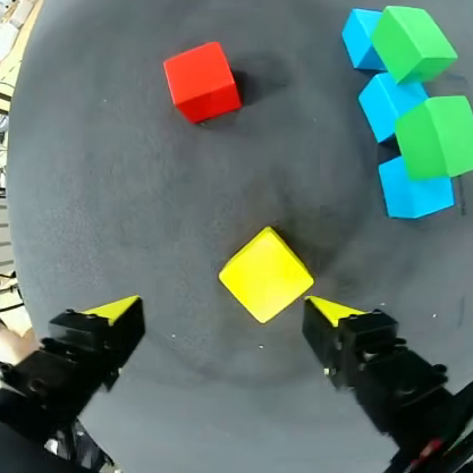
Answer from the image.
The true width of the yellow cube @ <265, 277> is three centimetres.
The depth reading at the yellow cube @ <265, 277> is ten centimetres.
